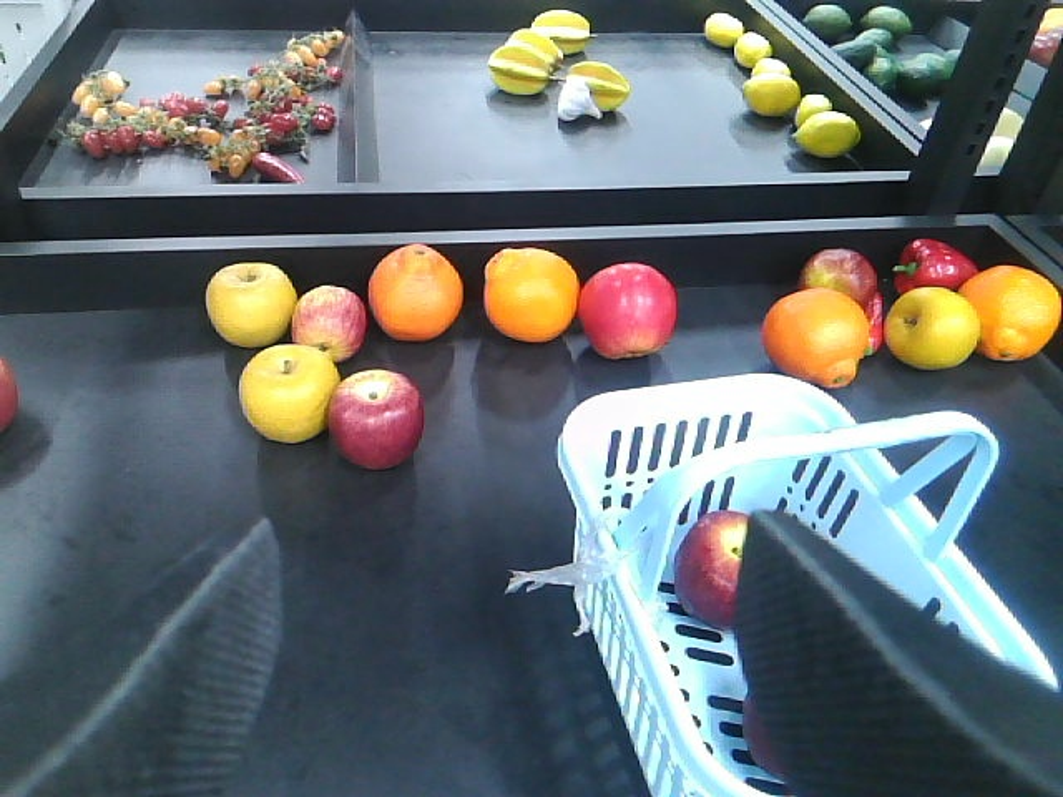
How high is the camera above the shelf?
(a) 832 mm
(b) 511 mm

b

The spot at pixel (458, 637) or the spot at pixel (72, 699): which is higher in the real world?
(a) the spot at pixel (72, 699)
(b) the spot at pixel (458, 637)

a

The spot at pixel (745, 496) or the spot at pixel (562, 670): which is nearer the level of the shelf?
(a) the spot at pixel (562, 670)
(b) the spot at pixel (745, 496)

a

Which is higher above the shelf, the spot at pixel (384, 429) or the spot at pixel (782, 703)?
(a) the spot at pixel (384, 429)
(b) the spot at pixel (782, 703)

b

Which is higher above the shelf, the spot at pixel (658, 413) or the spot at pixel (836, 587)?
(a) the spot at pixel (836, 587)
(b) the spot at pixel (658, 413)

a

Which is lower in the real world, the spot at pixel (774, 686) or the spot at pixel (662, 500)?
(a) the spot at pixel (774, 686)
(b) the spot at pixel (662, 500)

b

